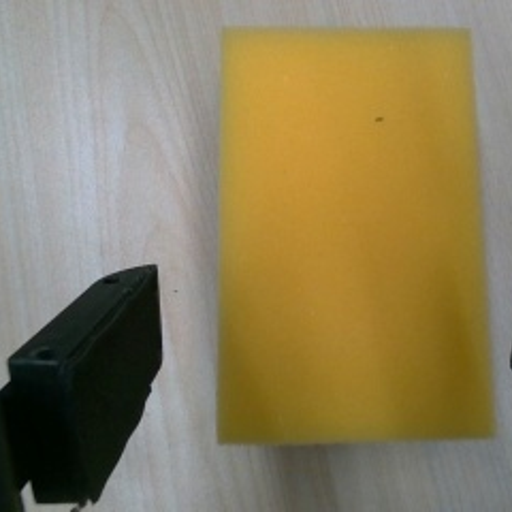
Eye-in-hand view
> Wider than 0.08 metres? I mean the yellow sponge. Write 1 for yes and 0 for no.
0
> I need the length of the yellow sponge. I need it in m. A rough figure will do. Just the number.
0.11
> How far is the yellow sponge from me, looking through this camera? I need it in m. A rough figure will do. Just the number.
0.12
